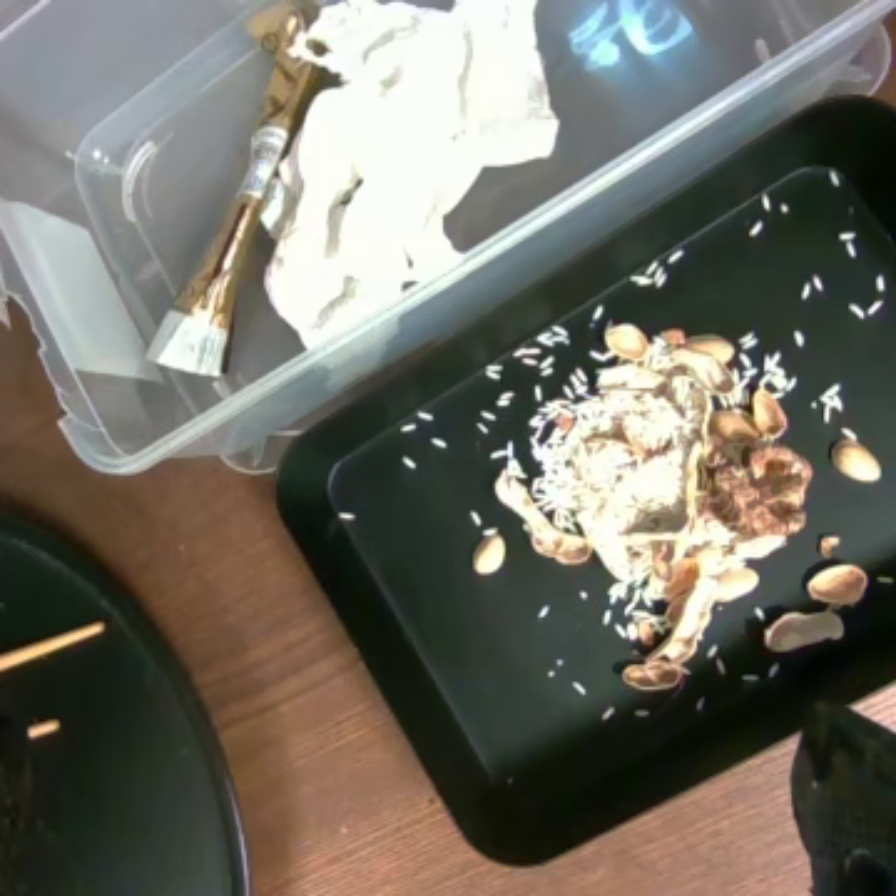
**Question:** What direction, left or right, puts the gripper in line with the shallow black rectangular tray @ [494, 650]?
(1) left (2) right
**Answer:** (2)

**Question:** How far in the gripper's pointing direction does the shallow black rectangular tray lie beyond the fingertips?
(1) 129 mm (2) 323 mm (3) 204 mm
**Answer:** (3)

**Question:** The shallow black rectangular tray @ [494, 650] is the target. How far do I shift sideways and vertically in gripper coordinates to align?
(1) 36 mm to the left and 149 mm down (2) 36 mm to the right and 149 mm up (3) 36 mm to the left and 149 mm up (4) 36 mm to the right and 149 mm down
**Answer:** (4)

